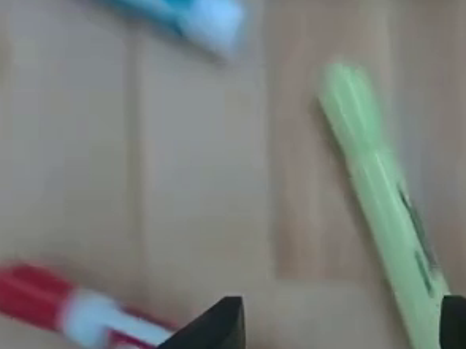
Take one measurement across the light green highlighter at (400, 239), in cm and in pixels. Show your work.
Actual span ≈ 1.5 cm
Opposite edges: (377, 248), (422, 231)
Apparent span = √((422 − 377)² + (248 − 231)²) = 48 px
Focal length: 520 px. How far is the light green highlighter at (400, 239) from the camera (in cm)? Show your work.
Depth = focal length × actual span / apparent span = 520 × 1.5 / 48 = 16.2 cm
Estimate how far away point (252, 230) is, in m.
0.175
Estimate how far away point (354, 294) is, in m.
0.177
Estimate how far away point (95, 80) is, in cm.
17.1
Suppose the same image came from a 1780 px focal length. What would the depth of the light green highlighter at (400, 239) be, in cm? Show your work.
Depth = focal length × actual span / apparent span = 1780 × 1.5 / 48 = 55.6 cm
